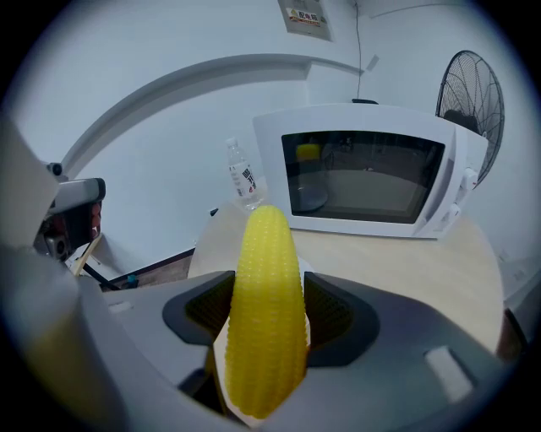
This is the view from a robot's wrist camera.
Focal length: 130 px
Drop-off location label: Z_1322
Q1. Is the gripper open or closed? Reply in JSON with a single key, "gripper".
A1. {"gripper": "closed around an object"}

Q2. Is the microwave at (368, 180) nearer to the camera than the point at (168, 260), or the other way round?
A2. microwave at (368, 180)

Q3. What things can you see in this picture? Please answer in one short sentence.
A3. I can see a yellow corn cob, a gripper, a white microwave, a clear bottle, a black fan and a pale table.

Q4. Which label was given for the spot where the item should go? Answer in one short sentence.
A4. The label given for the drop-off location is Z_1322.

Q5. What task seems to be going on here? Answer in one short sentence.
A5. The gripper seems to be moving a corn cob, perhaps to or from the microwave.

